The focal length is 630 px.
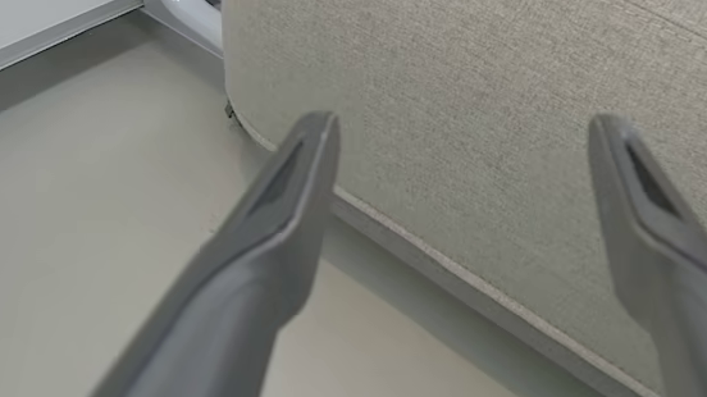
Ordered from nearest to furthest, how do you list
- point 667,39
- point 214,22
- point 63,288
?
1. point 667,39
2. point 63,288
3. point 214,22

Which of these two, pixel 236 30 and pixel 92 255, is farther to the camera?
pixel 92 255

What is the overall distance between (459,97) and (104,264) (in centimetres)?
35.0

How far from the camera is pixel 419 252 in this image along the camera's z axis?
1.463 feet

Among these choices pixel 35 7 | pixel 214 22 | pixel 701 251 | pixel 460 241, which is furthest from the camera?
pixel 214 22

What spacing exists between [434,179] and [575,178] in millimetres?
94

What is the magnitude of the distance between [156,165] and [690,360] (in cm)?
59.0

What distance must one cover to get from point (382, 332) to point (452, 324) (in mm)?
58

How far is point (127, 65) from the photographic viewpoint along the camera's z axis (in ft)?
2.287

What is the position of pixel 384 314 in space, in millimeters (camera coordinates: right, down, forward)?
(27, 92, 530)

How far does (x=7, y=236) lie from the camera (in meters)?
0.559

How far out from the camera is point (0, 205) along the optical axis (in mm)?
576

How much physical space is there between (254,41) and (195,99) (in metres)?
0.268

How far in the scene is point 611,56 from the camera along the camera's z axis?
0.275m

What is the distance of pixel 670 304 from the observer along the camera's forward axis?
0.073 m

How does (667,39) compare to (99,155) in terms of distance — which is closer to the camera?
(667,39)

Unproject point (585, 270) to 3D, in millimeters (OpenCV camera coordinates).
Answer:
(128, 40, 341)

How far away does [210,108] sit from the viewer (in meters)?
0.664

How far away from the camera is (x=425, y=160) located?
371 mm

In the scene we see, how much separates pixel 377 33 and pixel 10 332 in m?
0.359

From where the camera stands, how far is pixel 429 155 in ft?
1.204

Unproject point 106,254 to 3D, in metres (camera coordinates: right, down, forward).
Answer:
(-0.197, 0.042, 0.552)

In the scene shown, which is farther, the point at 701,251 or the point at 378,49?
the point at 378,49
